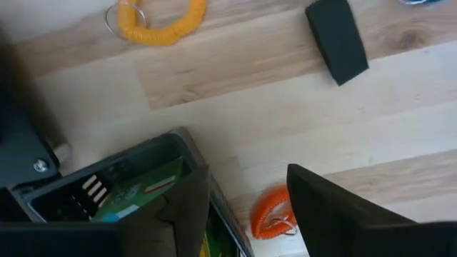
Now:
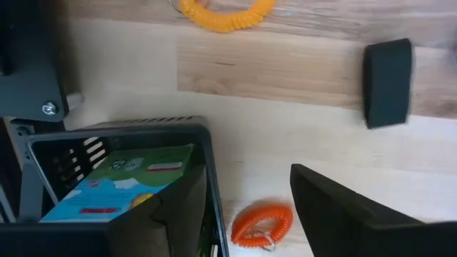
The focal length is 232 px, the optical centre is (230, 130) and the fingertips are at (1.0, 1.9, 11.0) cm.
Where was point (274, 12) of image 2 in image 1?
[211, 9]
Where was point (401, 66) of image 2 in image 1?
[341, 16]
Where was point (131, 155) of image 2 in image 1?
[129, 184]
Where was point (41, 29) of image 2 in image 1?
[8, 97]
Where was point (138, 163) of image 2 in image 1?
[136, 190]
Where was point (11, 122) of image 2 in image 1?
[13, 190]
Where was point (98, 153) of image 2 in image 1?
[99, 192]
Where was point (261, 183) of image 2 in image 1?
[263, 170]
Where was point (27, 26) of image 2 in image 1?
out of view
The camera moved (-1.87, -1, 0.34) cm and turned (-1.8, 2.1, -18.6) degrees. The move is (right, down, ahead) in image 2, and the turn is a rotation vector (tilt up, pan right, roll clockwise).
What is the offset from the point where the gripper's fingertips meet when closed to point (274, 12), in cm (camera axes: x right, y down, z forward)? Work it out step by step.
In image 1: (211, 9)
Lens distortion: small
Corrected for the turn = (211, 9) rotated by (1.8, -2.1, 18.6) degrees = (244, -2)
Shift in x = 244 - 274 = -30 px
Pixels from centre = 244 - 230 = 14 px
Depth = (focal length * move right - pixels from centre * move ahead) / shift = (232 * (-1.87) - 14 * 0.34) / (-30) = (-433.84 - 4.76) / (-30) = -438.6 / (-30) = 14.6 cm
Right of the camera = (x - centre x) * depth / focal length = (274 - 230) * 14.6 / 232 = 2.8 cm
Down from the camera = (y - centre y) * depth / focal length = (12 - 130) * 14.6 / 232 = -7.4 cm
From the fingertips = (right, down, depth) - fingertips = (2.8, -7.4, 14.6) - (1.0, 1.9, 11.0) = (1.8, -9.3, 3.6) cm
Between the fingers? no
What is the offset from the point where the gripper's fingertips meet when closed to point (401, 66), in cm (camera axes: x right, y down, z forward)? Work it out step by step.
In image 1: (341, 16)
Lens distortion: small
Corrected for the turn = (341, 16) rotated by (1.8, -2.1, 18.6) degrees = (364, 49)
Shift in x = 364 - 401 = -37 px
Pixels from centre = 364 - 230 = 134 px
Depth = (focal length * move right - pixels from centre * move ahead) / shift = (232 * (-1.87) - 134 * 0.34) / (-37) = (-433.84 - 45.56) / (-37) = -479.4 / (-37) = 13.0 cm
Right of the camera ≈ 9.8 cm
Down from the camera ≈ -3.7 cm
From the fingertips = (right, down, depth) - fingertips = (9.8, -3.7, 13.0) - (1.0, 1.9, 11.0) = (8.8, -5.6, 2.0) cm
Between the fingers? no
